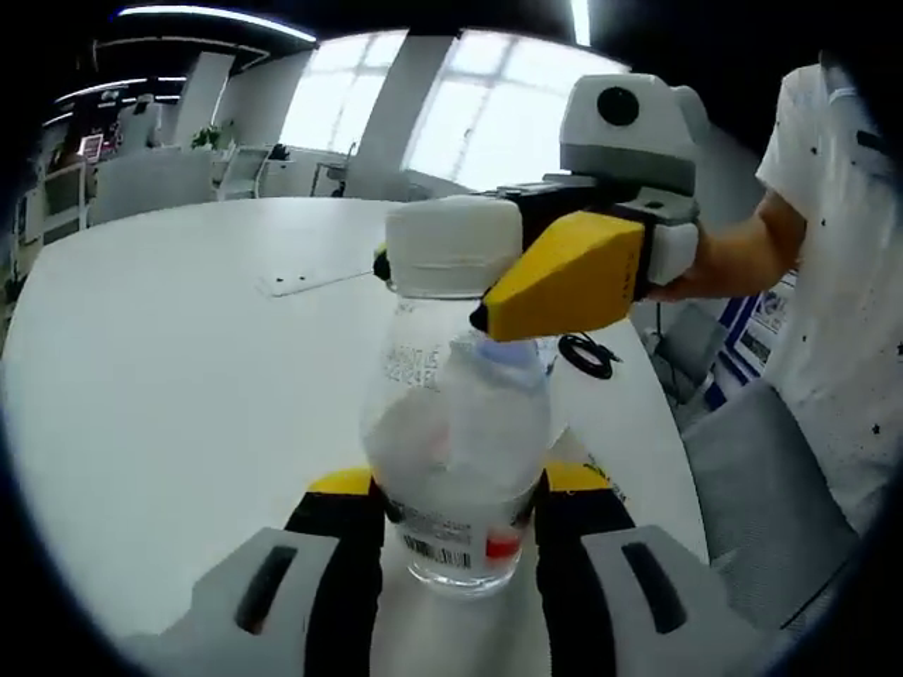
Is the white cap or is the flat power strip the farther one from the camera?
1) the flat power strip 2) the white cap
1) the flat power strip

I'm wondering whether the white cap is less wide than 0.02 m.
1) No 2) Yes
1) No

